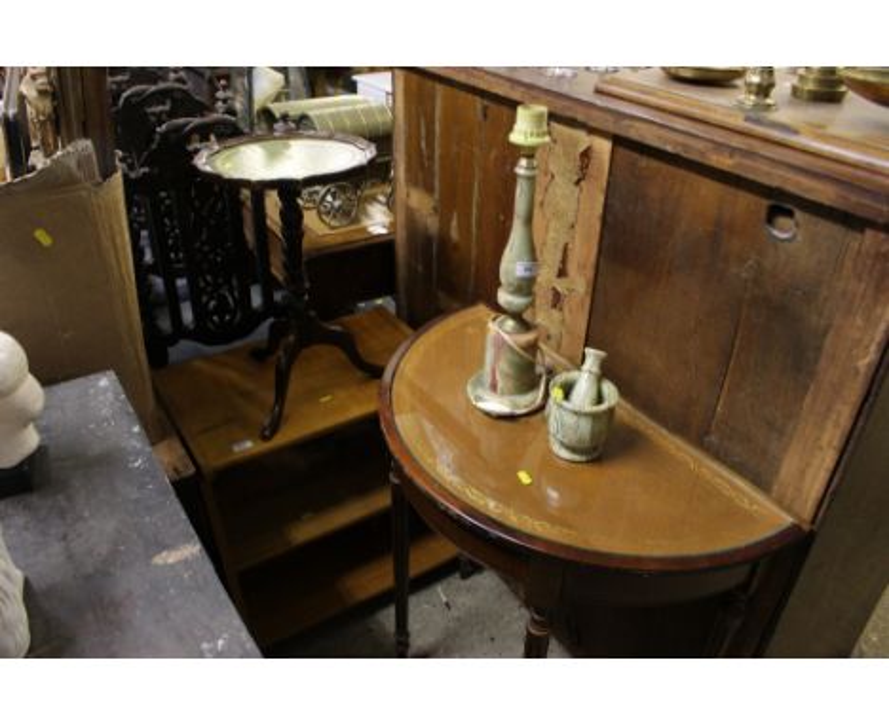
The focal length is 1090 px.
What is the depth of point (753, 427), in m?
1.308
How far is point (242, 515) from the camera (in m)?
1.960
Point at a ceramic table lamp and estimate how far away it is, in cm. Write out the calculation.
Location: (517, 279)
Edges: (506, 416), (529, 105)
Size in pixels = sqrt((529 - 506)^2 + (416 - 105)^2) = 312 px
Physical size ≈ 41.0 cm
Distance from the camera = focal length * physical size / size in pixels = 1090 * 41.0 / 312 = 143.2 cm
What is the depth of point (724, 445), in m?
1.355
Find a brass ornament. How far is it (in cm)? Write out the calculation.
Location: (819, 84)
Edges: (794, 84), (846, 88)
Size in pixels = sqrt((846 - 794)^2 + (88 - 84)^2) = 52 px
Physical size ≈ 6.3 cm
Distance from the camera = focal length * physical size / size in pixels = 1090 * 6.3 / 52 = 132.1 cm
